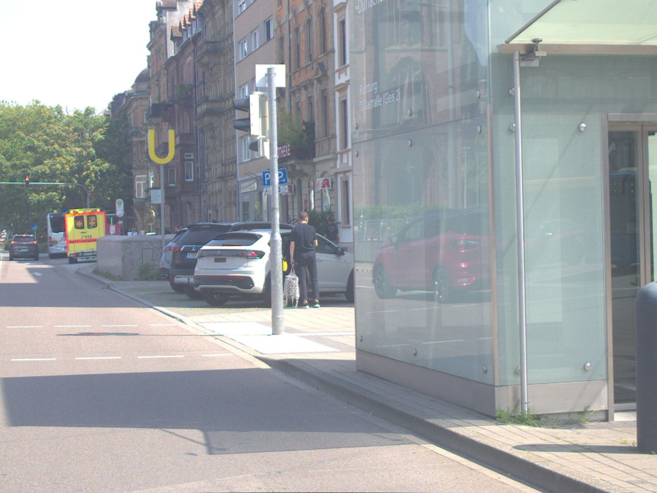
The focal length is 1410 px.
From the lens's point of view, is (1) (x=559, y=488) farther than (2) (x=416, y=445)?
No

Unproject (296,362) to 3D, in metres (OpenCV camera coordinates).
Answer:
(-0.32, 1.17, 14.26)

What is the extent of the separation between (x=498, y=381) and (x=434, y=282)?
53.5 inches

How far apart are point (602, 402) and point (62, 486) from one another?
152 inches

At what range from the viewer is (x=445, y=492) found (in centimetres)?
798

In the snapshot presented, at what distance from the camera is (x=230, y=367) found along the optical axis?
14.7 m

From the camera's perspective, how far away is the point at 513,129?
9.70 metres

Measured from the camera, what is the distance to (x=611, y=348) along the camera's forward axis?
995 cm

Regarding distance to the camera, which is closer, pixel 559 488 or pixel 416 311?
pixel 559 488

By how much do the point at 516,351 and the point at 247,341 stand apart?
8576mm

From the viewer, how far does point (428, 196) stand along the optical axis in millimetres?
11239

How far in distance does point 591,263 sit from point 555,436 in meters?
1.26

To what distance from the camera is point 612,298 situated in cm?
991

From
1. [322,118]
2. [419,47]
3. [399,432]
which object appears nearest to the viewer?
[399,432]

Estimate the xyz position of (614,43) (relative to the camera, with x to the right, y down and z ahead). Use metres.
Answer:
(1.94, -1.37, 9.62)

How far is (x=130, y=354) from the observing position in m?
16.2

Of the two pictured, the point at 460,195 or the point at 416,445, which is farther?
the point at 460,195

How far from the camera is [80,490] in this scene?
806cm

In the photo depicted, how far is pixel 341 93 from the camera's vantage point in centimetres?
6338

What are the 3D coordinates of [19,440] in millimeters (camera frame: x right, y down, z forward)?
(-2191, 1362, 9936)

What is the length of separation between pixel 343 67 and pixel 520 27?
53.8 metres

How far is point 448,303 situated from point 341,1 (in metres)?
53.2

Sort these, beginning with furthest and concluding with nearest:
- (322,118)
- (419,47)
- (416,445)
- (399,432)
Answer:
(322,118) → (419,47) → (399,432) → (416,445)
